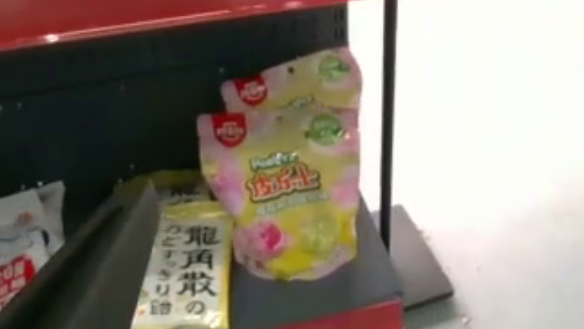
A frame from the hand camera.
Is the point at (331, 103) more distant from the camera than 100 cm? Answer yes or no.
No.
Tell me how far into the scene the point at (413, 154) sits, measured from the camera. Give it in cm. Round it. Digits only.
164
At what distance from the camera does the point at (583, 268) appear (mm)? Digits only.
1342
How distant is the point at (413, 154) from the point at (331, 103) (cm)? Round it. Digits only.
96
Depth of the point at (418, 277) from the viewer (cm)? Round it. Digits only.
130
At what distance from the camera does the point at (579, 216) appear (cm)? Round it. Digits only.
146
